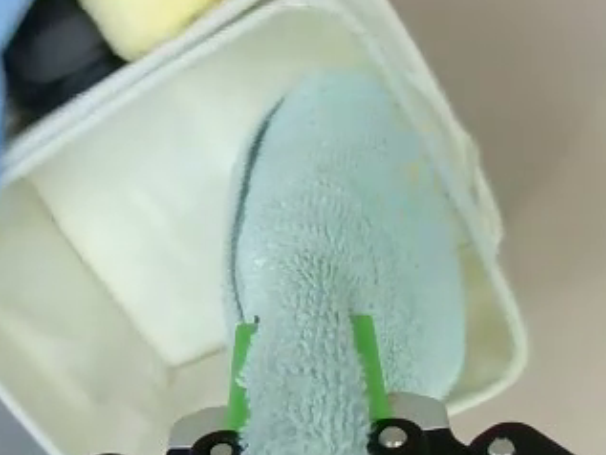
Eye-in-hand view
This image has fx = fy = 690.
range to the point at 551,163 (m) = 0.422
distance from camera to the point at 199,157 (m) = 0.440
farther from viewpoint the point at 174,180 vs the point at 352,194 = point at 174,180
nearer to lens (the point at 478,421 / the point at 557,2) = point at 557,2
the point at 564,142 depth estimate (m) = 0.415
